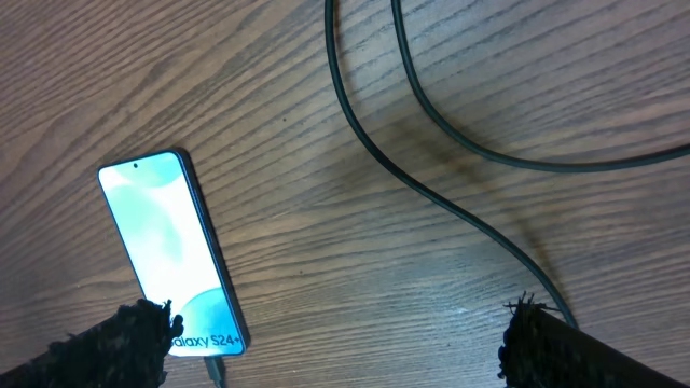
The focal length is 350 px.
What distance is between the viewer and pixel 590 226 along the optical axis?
0.193m

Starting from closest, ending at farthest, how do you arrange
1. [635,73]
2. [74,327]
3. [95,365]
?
[95,365] → [635,73] → [74,327]

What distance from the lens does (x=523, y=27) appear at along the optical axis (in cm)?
17.5

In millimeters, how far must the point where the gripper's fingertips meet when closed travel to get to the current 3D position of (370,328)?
159

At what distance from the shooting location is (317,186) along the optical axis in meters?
0.222

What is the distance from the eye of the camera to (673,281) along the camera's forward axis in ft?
0.626

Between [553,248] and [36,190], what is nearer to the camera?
[553,248]

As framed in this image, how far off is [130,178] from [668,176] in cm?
32.1

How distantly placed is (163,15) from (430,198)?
198 mm

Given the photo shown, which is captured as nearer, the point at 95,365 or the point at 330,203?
the point at 95,365

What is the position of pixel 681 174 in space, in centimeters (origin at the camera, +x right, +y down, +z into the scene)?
(17.3, -0.9, 17.7)

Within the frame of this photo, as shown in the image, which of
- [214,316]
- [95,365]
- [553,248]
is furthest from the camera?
[214,316]

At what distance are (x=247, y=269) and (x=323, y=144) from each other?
10.8cm

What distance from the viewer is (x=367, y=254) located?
22.7cm

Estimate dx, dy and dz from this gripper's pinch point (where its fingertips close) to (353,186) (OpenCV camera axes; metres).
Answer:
(0.007, -0.038, 0.122)

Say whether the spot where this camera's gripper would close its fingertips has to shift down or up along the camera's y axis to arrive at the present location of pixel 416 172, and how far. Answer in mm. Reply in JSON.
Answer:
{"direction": "up", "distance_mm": 46}

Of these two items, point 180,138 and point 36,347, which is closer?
point 180,138

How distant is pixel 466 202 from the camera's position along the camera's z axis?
0.670 feet

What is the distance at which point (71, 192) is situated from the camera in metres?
0.269

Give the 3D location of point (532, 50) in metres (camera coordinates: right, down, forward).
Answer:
(0.097, -0.073, 0.177)

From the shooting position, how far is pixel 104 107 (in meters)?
0.242

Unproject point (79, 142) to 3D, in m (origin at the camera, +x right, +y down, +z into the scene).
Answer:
(-0.193, -0.036, 0.255)

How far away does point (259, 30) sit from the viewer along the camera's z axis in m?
0.205

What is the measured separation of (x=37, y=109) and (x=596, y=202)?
0.375 metres

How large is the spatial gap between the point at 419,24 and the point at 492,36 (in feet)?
0.123

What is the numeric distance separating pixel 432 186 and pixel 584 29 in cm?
10.7

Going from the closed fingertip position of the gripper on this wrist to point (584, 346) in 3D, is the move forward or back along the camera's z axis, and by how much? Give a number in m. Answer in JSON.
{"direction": "back", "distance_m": 0.026}
